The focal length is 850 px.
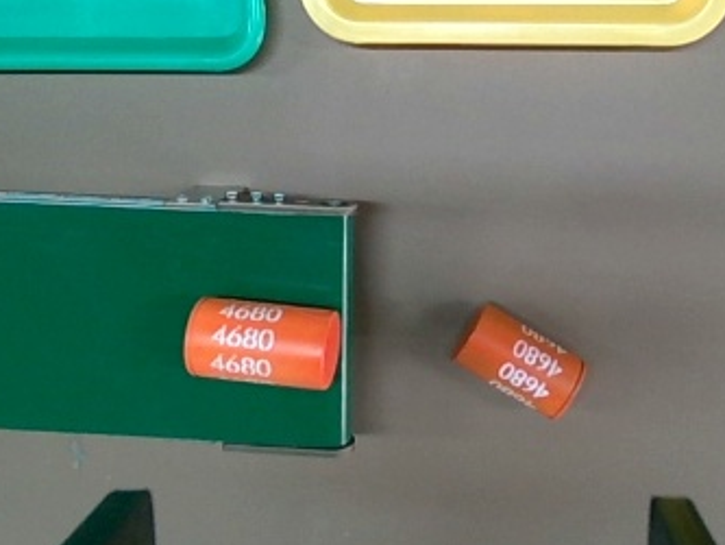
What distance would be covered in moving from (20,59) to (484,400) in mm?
382

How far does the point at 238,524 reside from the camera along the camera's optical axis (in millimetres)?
654

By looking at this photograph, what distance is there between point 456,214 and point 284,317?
0.13 metres

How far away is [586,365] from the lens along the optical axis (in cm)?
57.6

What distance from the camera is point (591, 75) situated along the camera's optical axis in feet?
1.72

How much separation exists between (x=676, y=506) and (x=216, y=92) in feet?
1.59

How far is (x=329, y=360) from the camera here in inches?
20.66

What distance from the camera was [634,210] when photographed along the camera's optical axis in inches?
21.36

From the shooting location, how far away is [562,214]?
0.55 metres

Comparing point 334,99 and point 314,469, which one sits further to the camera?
point 314,469

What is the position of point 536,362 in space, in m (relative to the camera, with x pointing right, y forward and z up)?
(0.113, 0.540, -0.058)

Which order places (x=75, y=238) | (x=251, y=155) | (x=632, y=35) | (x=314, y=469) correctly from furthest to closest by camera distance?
1. (x=314, y=469)
2. (x=251, y=155)
3. (x=75, y=238)
4. (x=632, y=35)

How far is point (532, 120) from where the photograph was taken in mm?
539

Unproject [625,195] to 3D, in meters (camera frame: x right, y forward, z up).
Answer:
(0.174, 0.541, 0.051)

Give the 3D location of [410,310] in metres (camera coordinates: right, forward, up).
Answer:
(0.034, 0.588, -0.026)

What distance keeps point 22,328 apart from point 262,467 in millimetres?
193

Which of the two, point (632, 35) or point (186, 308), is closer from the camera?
point (632, 35)

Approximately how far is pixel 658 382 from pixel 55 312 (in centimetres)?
39.8

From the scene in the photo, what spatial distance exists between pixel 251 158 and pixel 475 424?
0.24 m

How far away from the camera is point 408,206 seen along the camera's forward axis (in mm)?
569

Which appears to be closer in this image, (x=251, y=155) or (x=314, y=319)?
(x=314, y=319)

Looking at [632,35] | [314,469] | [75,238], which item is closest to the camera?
[632,35]

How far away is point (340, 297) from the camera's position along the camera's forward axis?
52.5cm
